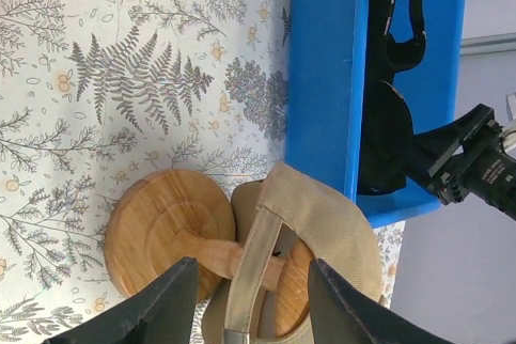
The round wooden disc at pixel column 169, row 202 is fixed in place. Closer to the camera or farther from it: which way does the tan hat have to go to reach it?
farther
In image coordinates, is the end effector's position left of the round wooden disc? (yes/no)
no
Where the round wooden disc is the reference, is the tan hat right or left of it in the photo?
right
